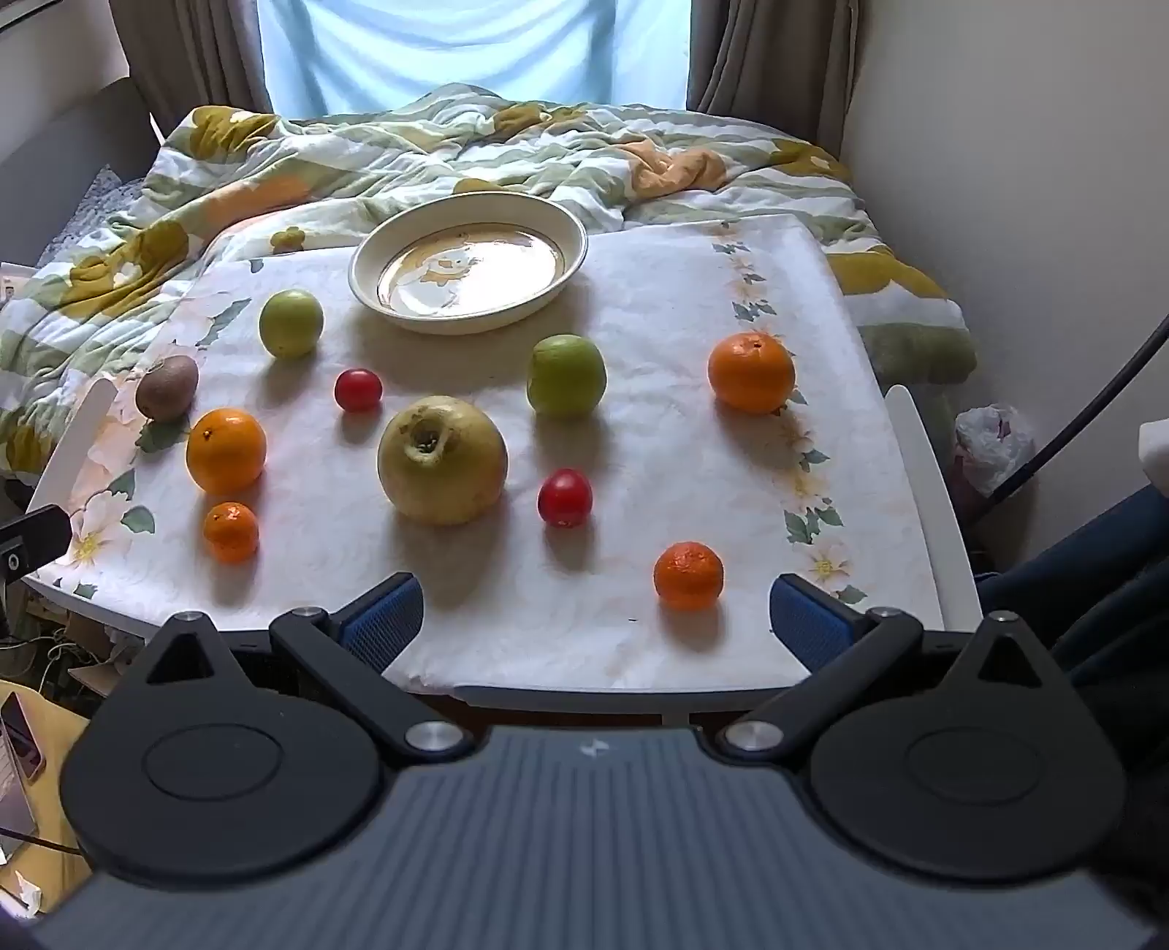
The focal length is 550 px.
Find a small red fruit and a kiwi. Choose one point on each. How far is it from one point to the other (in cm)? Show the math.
Small red fruit: pixel (566, 496), depth ~ 28.8 cm
Kiwi: pixel (168, 384), depth ~ 32.2 cm
Difference across the image ~ 31.9 cm
Depth difference = 32.2 - 28.8 = 3.4 cm
Total distance = sqrt(difference across the image**2 + depth difference**2) = sqrt(31.9**2 + 3.4**2) = 32.1 cm
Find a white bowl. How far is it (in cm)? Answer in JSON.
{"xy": [530, 245], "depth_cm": 45.6}
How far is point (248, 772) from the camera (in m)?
0.042
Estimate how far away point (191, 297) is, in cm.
43.9
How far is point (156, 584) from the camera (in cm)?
26.1
